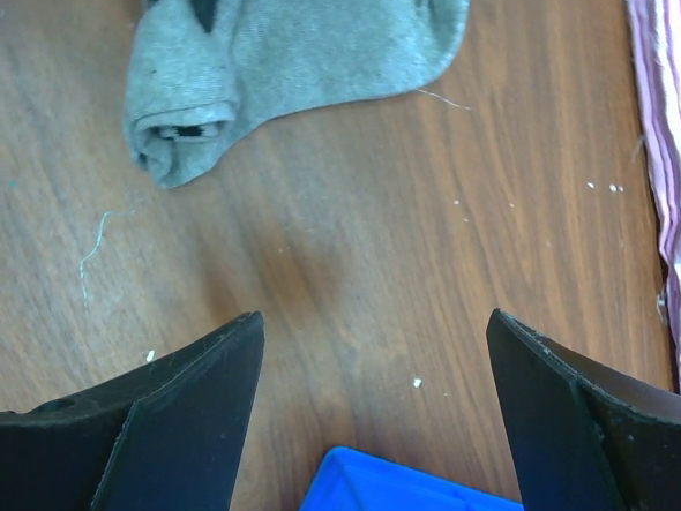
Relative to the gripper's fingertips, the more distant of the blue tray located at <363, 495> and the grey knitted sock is the grey knitted sock.
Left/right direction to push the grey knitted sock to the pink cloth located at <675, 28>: right.
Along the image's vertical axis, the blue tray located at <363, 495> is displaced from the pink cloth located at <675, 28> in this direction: down.
